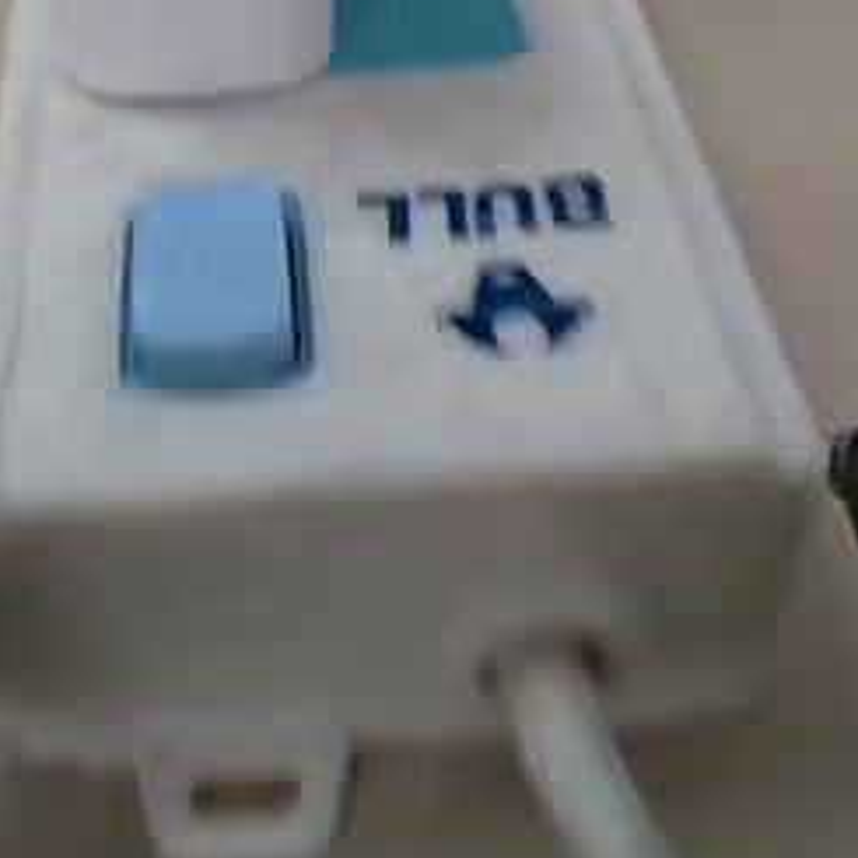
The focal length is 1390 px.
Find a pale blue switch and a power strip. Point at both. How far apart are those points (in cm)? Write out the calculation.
Pale blue switch: pixel (215, 246), depth ~ 9.4 cm
Power strip: pixel (379, 376), depth ~ 8.9 cm
Difference across the image ~ 1.4 cm
Depth difference = 9.4 - 8.9 = 0.5 cm
Total distance = sqrt(difference across the image**2 + depth difference**2) = sqrt(1.4**2 + 0.5**2) = 1.5 cm
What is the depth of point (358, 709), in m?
0.094
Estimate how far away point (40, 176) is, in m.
0.104
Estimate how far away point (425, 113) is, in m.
0.106
